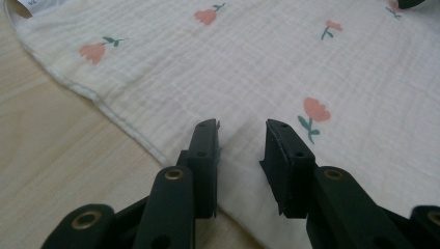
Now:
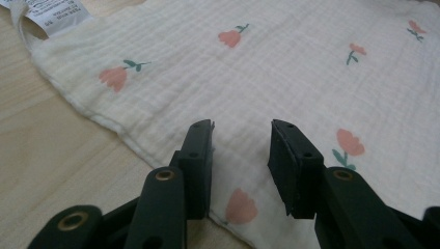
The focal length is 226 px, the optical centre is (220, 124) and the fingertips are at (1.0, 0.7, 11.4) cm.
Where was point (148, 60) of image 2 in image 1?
[126, 37]
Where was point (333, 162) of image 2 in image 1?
[298, 129]
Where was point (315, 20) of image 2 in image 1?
out of view
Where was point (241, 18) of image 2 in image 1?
out of view
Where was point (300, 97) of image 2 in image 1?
[270, 68]
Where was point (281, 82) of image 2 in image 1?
[253, 55]
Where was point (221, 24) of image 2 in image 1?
[199, 4]
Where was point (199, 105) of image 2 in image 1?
[172, 76]
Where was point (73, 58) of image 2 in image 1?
[55, 34]
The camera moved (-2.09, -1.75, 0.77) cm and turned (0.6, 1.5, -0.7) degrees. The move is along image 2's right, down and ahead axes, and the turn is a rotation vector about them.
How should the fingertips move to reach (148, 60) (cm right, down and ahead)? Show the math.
Same point in image 1: (126, 37)
Lens distortion: small
Without the rotation = (126, 37) rotated by (-0.6, -1.5, 0.7) degrees = (120, 38)
Parallax in x = 120 - 148 = -28 px
Pixels from centre = 120 - 220 = -100 px
Depth = (focal length * move right - pixels from centre * move ahead) / parallax = (226 * (-2.09) - (-100) * 0.77) / (-28) = (-472.34 - (-77)) / (-28) = -395.34 / (-28) = 14.1 cm
Right of the camera = (x - centre x) * depth / focal length = (148 - 220) * 14.1 / 226 = -4.5 cm
Down from the camera = (y - centre y) * depth / focal length = (60 - 124) * 14.1 / 226 = -4.0 cm
From the fingertips = (right, down, depth) - fingertips = (-4.5, -4.0, 14.1) - (1.0, 0.7, 11.4) = (-5.5, -4.7, 2.7) cm
Would the fingertips close on that exact spot? no
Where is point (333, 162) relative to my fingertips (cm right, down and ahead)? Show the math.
Same point in image 1: (298, 129)
Lens distortion: small
Without the rotation = (298, 129) rotated by (-0.6, -1.5, 0.7) degrees = (291, 132)
Parallax in x = 291 - 333 = -42 px
Pixels from centre = 291 - 220 = 71 px
Depth = (focal length * move right - pixels from centre * move ahead) / parallax = (226 * (-2.09) - 71 * 0.77) / (-42) = (-472.34 - 54.67) / (-42) = -527.01 / (-42) = 12.5 cm
Right of the camera = (x - centre x) * depth / focal length = (333 - 220) * 12.5 / 226 = 6.2 cm
Down from the camera = (y - centre y) * depth / focal length = (162 - 124) * 12.5 / 226 = 2.1 cm
From the fingertips = (right, down, depth) - fingertips = (6.2, 2.1, 12.5) - (1.0, 0.7, 11.4) = (5.2, 1.4, 1.1) cm
Would the fingertips close on that exact spot? no
